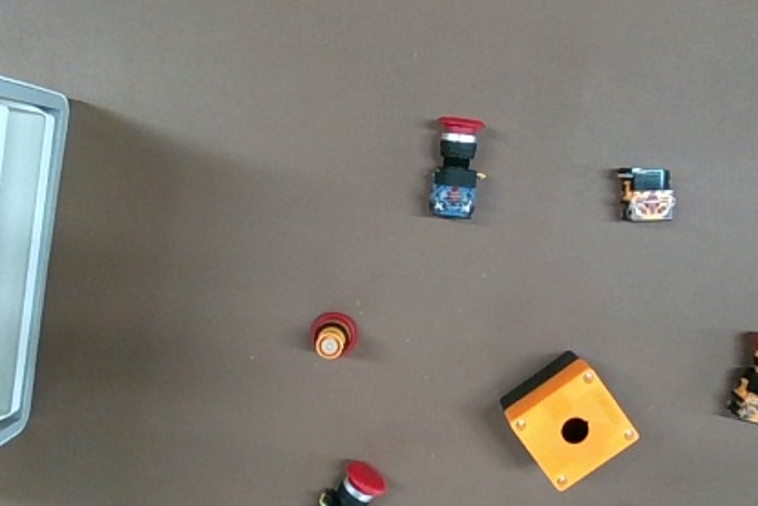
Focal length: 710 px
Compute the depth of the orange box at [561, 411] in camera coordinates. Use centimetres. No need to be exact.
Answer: 55 cm
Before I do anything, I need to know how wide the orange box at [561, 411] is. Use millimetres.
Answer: 77 mm
